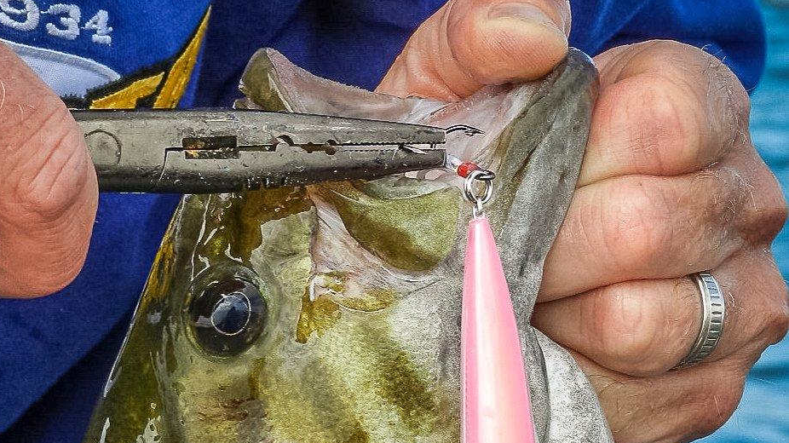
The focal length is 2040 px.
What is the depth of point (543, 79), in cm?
42.8
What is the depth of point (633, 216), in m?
0.449
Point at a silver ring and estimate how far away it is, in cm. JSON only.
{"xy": [706, 319], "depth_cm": 48.2}
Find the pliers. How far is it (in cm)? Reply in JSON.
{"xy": [213, 156], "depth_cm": 38.6}
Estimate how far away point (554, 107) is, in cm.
42.4
